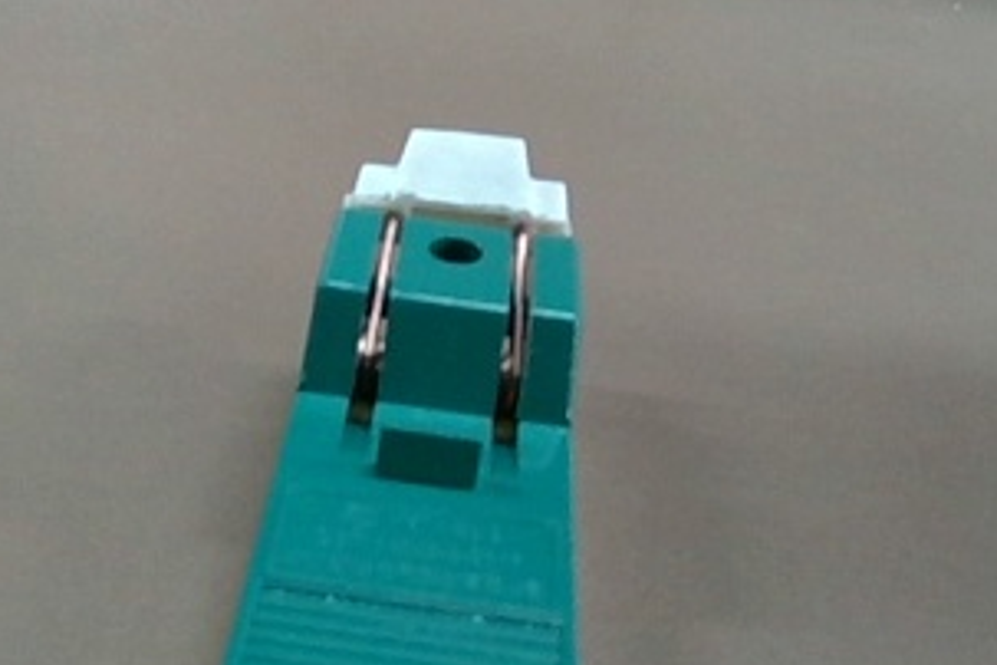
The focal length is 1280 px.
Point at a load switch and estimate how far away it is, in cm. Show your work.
Pixel: (406, 604)
Edges: (262, 522), (576, 554)
Apparent size = sqrt((576 - 262)^2 + (554 - 522)^2) = 316 px
True size ≈ 4.2 cm
Depth = focal length * true size / apparent size = 1280 * 4.2 / 316 = 17.0 cm
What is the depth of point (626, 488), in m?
0.236
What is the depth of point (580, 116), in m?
0.384
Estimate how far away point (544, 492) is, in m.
0.182
